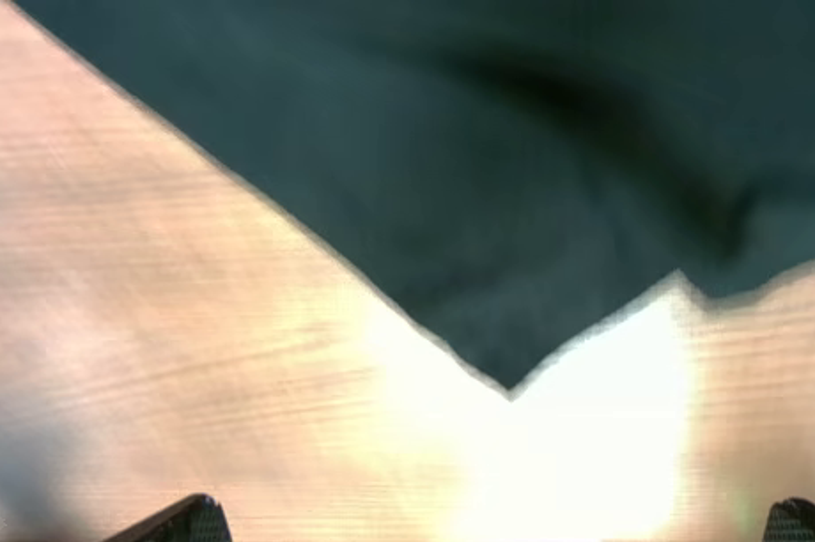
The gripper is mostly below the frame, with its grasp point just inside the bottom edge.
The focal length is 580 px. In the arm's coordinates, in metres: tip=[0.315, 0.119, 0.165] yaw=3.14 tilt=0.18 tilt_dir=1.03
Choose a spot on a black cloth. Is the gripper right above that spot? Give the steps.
Black cloth: pixel (532, 151)
Going straight down, the gripper lands at: (534, 186)
Error right in the image ~ -0.002 m
Error up in the image ~ 0.014 m
Image right, in the arm's axes = (cos(yaw), sin(yaw)) = (cos(3.14), sin(3.14)) = (-1.000, 0.002)
Image up, in the arm's axes = (-sin(yaw), cos(yaw)) = (-0.002, -1.000)
Move = error right * image right + error up * image up = -0.002 * (-1.000, 0.002) + 0.014 * (-0.002, -1.000) = (0.002, -0.014) m
New position = tip + move = (0.315, 0.119) + (0.002, -0.014) = (0.317, 0.105) m
Length of the move = sqrt(0.002**2 + (-0.014)**2) = 0.014 m
Lined up (within 0.02 m)? 0.014 < 0.02, so yes
